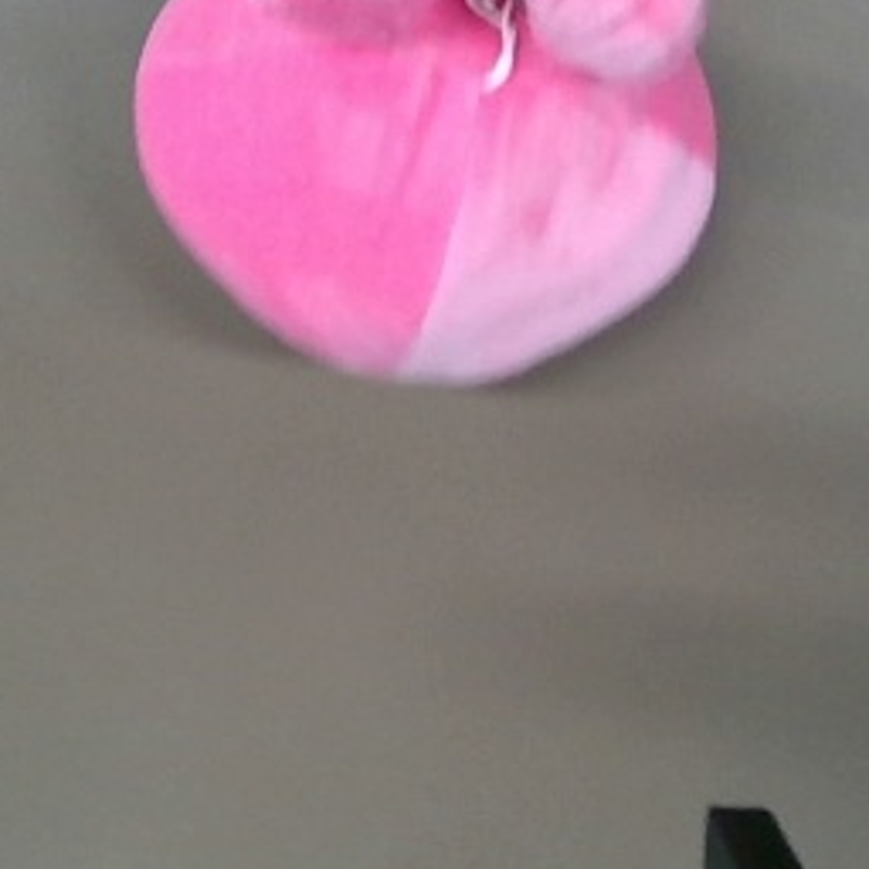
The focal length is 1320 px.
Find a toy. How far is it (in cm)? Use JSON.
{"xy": [422, 110], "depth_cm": 36.4}
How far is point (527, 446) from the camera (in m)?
0.51
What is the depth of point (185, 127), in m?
0.39
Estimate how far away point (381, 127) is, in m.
0.37
